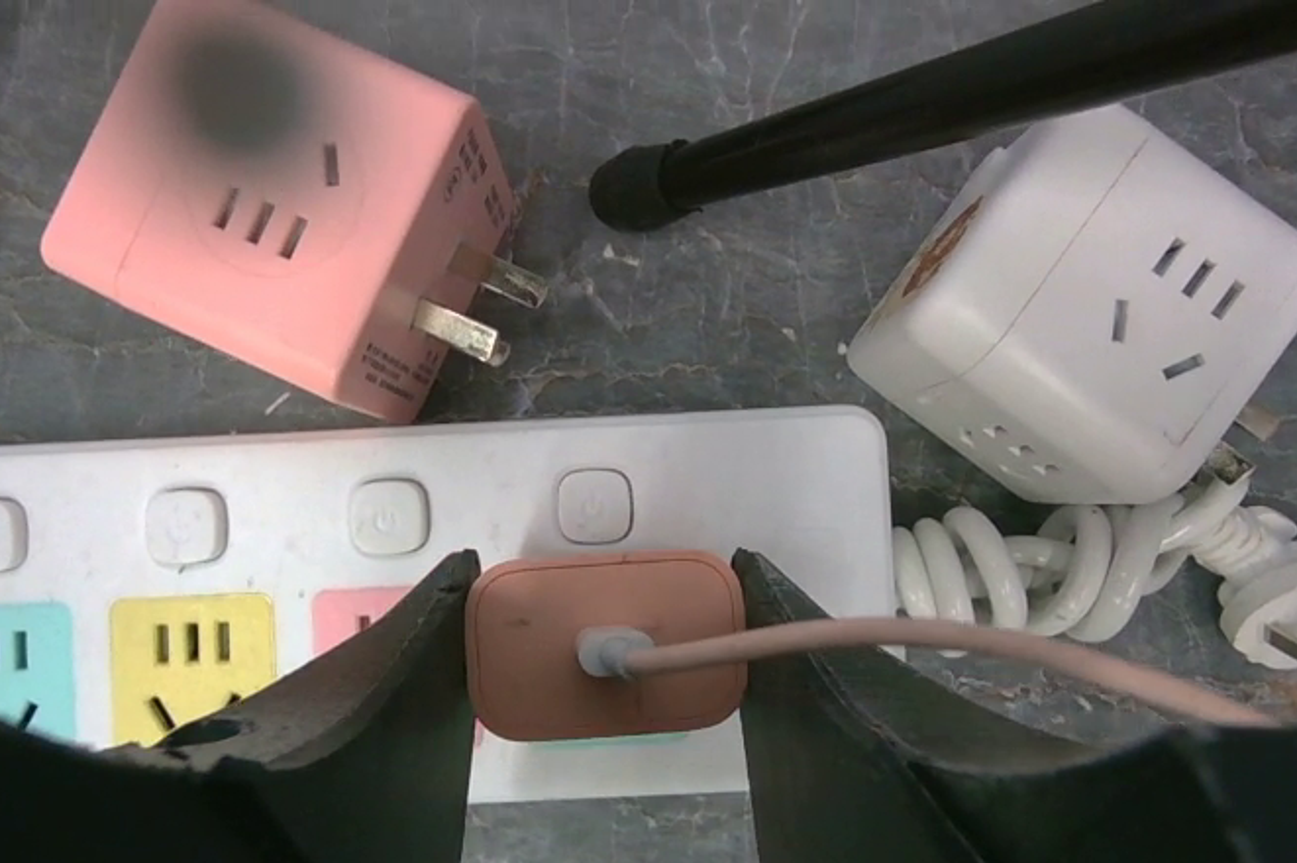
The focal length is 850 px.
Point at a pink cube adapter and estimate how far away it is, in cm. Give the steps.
Position in the image: (281, 216)
Opposite edges: (230, 353), (370, 53)
Size in the image = √((370 − 230)² + (353 − 53)²) = 331 px
True size ≈ 5.7 cm
Depth = focal length × true size ÷ size in the image = 850 × 5.7 ÷ 331 = 14.6 cm
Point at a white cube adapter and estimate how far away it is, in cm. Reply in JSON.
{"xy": [1095, 293], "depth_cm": 14.6}
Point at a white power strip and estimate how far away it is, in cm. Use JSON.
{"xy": [732, 471], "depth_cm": 17.2}
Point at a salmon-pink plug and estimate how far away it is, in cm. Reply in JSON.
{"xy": [605, 667], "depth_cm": 11.7}
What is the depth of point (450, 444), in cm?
17.3
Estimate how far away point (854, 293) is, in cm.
20.4
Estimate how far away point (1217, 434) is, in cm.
14.6
